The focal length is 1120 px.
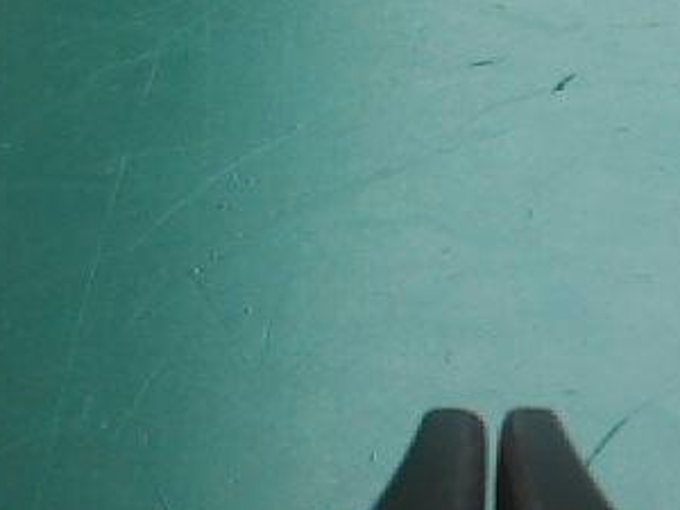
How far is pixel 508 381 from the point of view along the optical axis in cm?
21.7

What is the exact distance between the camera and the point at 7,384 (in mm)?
232

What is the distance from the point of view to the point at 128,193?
24.2cm

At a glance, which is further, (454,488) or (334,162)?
(334,162)

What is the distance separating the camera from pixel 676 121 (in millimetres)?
229

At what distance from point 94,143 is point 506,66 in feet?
0.295

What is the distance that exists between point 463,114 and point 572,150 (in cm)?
2.5

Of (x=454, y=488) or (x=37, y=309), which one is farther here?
(x=37, y=309)

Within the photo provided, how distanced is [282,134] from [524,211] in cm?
5.5

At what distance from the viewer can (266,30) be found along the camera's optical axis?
0.250m

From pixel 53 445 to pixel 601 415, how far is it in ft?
0.346

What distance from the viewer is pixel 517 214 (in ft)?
0.748

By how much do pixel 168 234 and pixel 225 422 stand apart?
0.136 ft

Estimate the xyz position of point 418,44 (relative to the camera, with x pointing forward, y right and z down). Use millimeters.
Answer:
(244, 17, -46)

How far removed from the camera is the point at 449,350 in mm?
221

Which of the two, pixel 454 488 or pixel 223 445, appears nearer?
pixel 454 488

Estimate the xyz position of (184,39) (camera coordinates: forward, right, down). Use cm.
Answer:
(25.2, -3.4, -4.8)

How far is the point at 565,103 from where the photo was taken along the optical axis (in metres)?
0.234

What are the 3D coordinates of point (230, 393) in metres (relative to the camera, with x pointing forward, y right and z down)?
(0.225, -0.021, 0.027)

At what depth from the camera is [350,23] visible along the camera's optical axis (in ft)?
0.813

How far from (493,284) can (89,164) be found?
0.294 feet
